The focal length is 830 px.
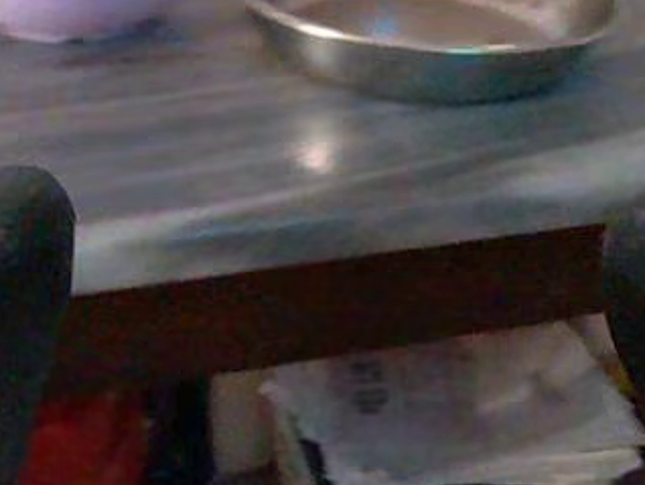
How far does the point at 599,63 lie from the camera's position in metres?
0.33

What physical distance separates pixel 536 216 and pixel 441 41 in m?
0.11

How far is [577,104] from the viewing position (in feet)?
0.98

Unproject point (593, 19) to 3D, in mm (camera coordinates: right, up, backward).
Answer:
(107, 88, -323)

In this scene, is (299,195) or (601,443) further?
(601,443)

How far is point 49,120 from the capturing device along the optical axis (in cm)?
26.9

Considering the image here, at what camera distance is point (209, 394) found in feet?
3.03

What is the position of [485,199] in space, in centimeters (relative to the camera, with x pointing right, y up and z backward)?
(4.9, 1.3, -24.9)

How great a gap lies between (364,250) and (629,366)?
5.80 inches

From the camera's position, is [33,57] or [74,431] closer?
[33,57]

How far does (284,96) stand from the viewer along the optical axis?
292 mm

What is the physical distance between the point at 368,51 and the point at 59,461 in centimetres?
34.4

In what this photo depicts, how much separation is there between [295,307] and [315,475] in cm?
53.0

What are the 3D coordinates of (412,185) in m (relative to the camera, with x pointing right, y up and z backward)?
(0.027, 0.017, -0.249)

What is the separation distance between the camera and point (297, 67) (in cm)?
30.1

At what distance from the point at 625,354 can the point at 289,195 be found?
0.15 meters

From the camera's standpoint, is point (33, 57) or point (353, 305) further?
point (33, 57)

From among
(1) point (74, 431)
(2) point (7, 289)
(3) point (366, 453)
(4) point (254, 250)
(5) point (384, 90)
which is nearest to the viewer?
(2) point (7, 289)

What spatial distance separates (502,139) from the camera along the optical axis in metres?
0.27

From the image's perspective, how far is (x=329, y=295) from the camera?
251 millimetres

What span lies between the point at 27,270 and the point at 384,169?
181 mm

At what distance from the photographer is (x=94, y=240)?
0.718 ft

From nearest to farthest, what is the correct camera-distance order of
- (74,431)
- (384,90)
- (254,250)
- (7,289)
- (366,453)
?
(7,289) → (254,250) → (384,90) → (74,431) → (366,453)
